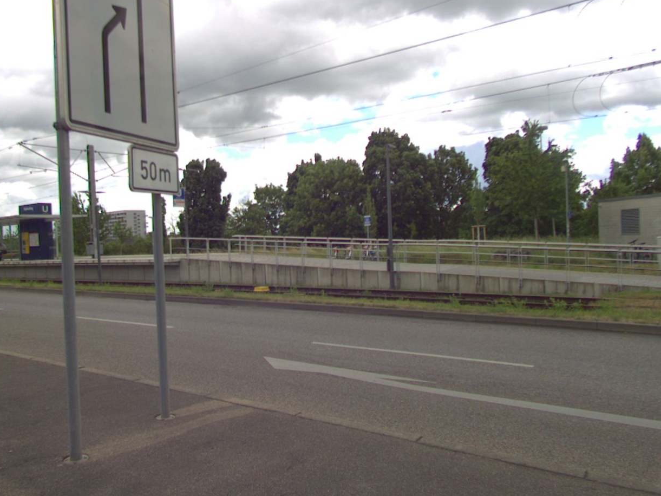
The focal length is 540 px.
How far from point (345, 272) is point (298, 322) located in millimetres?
9198

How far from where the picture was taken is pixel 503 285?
16.9 m

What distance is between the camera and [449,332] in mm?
9229

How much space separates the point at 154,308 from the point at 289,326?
4.64 metres

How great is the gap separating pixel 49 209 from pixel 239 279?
60.0 ft

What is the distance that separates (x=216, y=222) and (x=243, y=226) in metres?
12.9

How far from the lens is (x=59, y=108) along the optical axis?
9.45ft

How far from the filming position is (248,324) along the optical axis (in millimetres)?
10061

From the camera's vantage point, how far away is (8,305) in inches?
540

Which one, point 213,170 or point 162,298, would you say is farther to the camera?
point 213,170

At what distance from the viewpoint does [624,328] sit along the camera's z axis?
9233 millimetres

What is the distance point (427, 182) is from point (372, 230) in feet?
28.1

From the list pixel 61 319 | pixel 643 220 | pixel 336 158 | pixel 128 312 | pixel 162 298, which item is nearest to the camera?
pixel 61 319

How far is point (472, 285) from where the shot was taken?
17.3 meters

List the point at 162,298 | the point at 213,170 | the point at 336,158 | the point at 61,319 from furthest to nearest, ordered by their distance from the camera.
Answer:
the point at 213,170
the point at 336,158
the point at 162,298
the point at 61,319

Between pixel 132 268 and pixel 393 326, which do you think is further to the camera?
pixel 132 268

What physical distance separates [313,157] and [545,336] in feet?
145

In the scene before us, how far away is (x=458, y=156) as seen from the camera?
49.7m

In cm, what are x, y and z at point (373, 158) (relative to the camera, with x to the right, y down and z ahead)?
(338, -699, 4422)

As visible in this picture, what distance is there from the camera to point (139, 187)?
3.80 metres

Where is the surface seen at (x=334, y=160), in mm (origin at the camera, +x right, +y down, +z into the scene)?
(231, -7825, 49925)

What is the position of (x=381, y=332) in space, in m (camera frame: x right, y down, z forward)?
(0.82, 1.37, 9.28)

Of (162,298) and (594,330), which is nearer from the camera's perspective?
(594,330)
